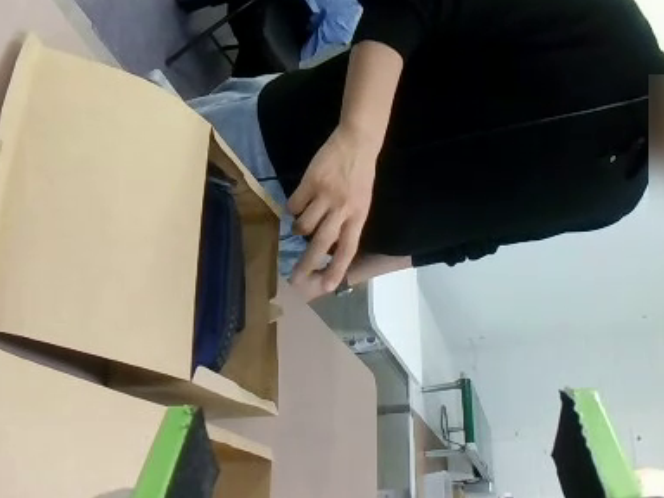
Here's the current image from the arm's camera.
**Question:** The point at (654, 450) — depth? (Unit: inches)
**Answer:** 120 in

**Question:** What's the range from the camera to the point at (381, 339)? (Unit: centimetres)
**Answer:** 165 cm

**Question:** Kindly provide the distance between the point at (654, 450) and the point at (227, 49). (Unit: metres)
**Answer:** 3.00 m

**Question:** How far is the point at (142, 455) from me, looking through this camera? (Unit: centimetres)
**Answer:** 40 cm

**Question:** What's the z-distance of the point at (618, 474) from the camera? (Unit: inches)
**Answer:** 4 in

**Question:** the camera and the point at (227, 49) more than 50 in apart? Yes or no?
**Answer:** yes

